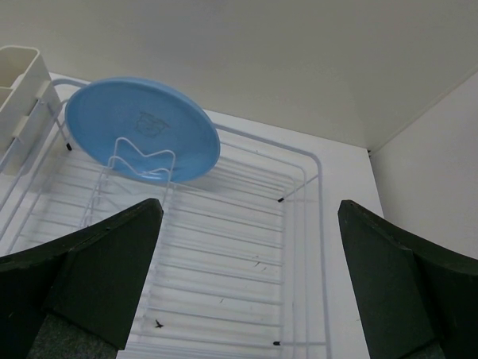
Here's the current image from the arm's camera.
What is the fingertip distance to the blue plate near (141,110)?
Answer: 28.5 centimeters
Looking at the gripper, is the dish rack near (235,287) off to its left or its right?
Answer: left
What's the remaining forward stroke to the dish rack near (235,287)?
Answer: 7.9 centimeters
